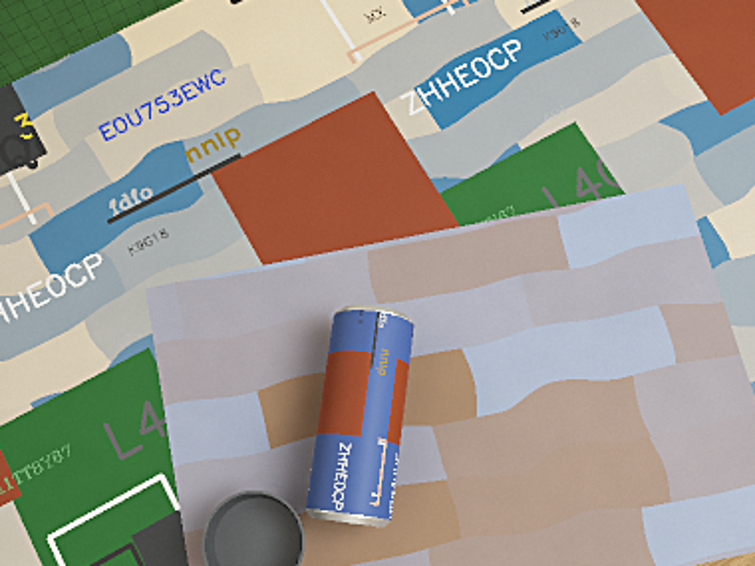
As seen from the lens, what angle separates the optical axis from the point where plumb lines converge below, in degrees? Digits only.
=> 19
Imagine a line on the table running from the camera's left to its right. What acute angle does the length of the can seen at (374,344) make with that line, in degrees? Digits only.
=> 83
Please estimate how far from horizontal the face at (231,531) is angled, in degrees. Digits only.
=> 1
